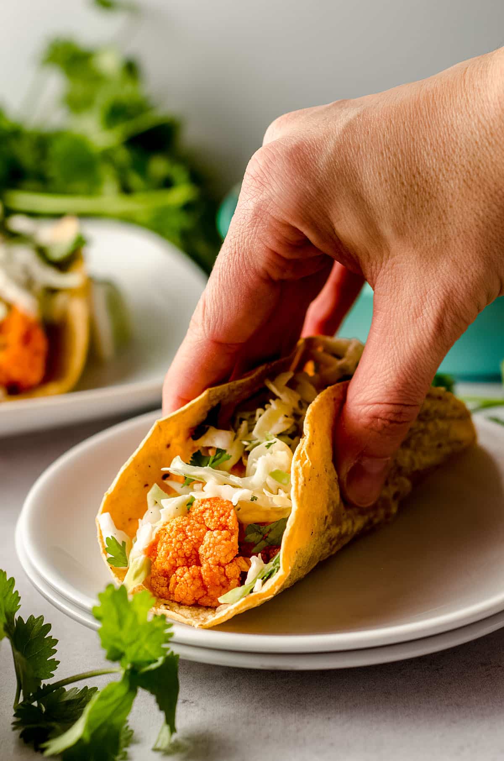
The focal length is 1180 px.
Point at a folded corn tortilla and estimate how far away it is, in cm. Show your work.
Location: (307, 471)
Edge pixels: (100, 535), (465, 410)
Size in pixels = √((465 - 100)² + (535 - 410)²) = 386 px
Real size ≈ 12.6 cm
Depth = focal length × real size / size in pixels = 1180 × 12.6 / 386 = 38.5 cm
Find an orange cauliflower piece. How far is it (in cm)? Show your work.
Location: (198, 555)
Edge pixels: (174, 601), (225, 500)
Size in pixels = √((225 - 174)² + (601 - 500)²) = 113 px
Real size ≈ 3.4 cm
Depth = focal length × real size / size in pixels = 1180 × 3.4 / 113 = 35.5 cm
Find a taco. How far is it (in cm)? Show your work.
Location: (255, 486)
Edge pixels: (112, 568), (441, 389)
Size in pixels = √((441 - 112)² + (568 - 389)²) = 375 px
Real size ≈ 11.8 cm
Depth = focal length × real size / size in pixels = 1180 × 11.8 / 375 = 37.1 cm
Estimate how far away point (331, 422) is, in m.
0.382
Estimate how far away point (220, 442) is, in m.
0.389
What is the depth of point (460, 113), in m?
0.334
